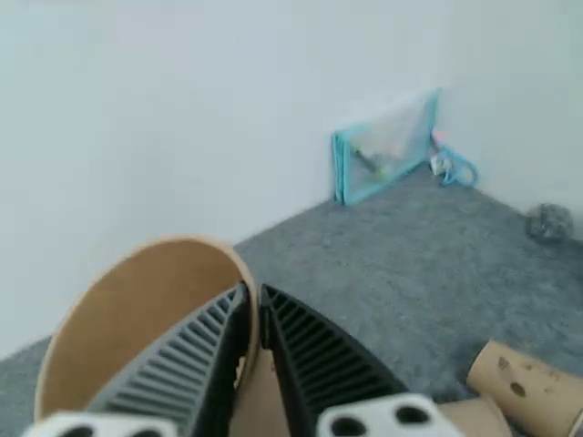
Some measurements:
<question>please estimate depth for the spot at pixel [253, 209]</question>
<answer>588 mm.</answer>
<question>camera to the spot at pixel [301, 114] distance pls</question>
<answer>564 mm.</answer>
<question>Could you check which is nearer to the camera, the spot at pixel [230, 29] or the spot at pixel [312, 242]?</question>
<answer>The spot at pixel [230, 29].</answer>
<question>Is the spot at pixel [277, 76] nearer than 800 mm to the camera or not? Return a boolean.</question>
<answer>True</answer>
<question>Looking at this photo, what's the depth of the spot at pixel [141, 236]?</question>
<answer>490 mm.</answer>
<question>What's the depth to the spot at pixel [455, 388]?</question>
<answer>423 mm.</answer>
